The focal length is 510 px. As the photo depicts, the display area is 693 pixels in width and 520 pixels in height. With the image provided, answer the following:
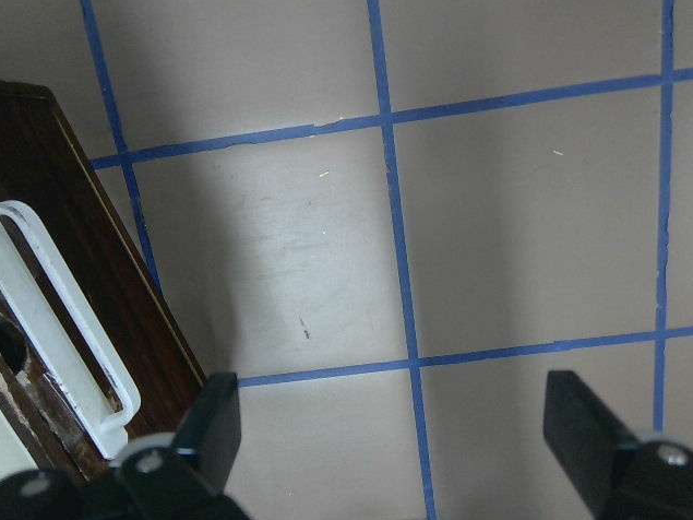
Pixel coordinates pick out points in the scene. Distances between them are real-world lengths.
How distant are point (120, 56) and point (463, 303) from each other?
1.220ft

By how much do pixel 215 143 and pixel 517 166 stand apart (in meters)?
0.27

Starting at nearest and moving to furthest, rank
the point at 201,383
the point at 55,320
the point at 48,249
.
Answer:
the point at 48,249
the point at 55,320
the point at 201,383

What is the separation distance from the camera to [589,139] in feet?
1.43

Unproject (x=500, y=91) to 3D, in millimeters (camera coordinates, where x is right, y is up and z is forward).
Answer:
(129, 142, 427)

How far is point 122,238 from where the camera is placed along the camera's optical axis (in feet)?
1.52

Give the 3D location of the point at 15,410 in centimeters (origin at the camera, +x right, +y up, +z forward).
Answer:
(-18.9, -8.6, 29.3)

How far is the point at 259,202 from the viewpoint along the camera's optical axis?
46.1 centimetres

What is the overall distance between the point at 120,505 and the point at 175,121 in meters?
0.40

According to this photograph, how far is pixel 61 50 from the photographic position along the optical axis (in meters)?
0.43

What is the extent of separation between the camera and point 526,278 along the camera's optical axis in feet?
1.54

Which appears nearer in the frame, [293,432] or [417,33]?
[417,33]

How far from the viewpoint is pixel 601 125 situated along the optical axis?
0.43m

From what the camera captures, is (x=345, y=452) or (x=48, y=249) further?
(x=345, y=452)

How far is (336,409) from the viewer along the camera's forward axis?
516 millimetres

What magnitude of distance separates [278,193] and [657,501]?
40.5cm

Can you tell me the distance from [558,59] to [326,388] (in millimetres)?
364

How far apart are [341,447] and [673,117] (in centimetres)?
43.5

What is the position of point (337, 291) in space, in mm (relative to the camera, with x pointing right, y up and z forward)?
(-8, -29, 481)

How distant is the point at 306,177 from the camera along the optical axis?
1.488ft

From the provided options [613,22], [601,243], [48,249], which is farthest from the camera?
[601,243]

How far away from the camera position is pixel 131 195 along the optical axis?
464 mm

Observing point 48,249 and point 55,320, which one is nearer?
point 48,249
